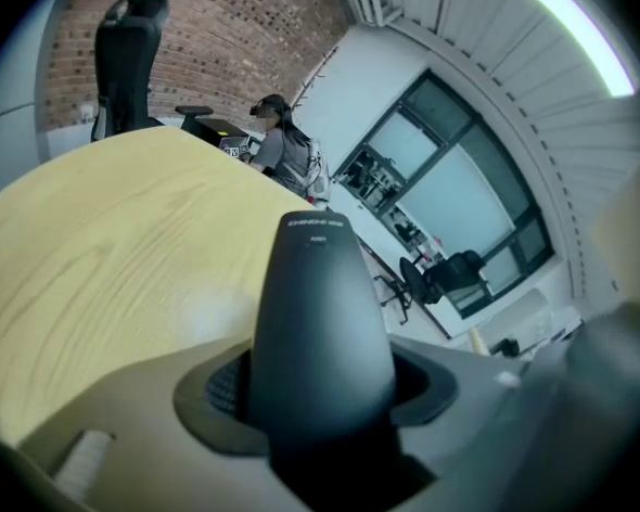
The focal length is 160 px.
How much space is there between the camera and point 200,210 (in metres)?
0.187

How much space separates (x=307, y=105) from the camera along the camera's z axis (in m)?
1.750

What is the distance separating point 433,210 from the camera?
6.629ft

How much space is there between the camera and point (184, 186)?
19.4cm

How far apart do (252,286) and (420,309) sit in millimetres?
2711

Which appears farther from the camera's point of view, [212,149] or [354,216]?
[354,216]

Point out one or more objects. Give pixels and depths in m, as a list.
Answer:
- phone handset (324, 330): 0.074 m

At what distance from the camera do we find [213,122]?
94.7cm

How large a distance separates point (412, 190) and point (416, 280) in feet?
4.233

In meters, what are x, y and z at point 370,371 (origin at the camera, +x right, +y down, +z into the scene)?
(0.026, 0.058, 0.071)

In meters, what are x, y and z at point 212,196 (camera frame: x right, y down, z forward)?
(-0.167, -0.092, 0.217)

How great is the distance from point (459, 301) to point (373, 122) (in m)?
3.152

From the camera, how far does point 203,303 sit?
0.127 m

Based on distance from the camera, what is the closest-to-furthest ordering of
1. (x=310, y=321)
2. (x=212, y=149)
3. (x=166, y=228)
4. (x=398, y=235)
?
(x=310, y=321)
(x=166, y=228)
(x=212, y=149)
(x=398, y=235)

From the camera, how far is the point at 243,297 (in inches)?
6.12

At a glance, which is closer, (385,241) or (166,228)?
(166,228)

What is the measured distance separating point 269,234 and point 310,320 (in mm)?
194

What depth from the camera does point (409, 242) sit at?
7.732 ft
